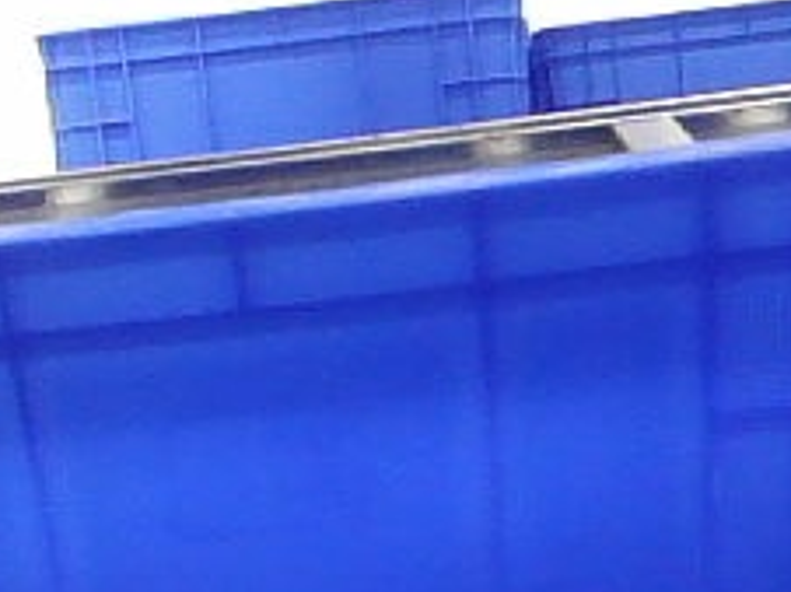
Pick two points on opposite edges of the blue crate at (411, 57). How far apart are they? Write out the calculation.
Real size ~ 43.2 cm
Edge pixels: (50, 103), (527, 46)
Size in pixels = sqrt((527 - 50)**2 + (103 - 46)**2) = 480 px
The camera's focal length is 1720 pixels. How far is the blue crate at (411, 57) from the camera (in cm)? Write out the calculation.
Distance = focal length * real size / size in pixels = 1720 * 43.2 / 480 = 154.8 cm
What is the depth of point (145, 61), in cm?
156.0
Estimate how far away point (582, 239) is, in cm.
49.4
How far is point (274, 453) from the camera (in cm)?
52.0
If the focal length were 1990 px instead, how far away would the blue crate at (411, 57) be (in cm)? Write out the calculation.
Distance = focal length * real size / size in pixels = 1990 * 43.2 / 480 = 179.1 cm
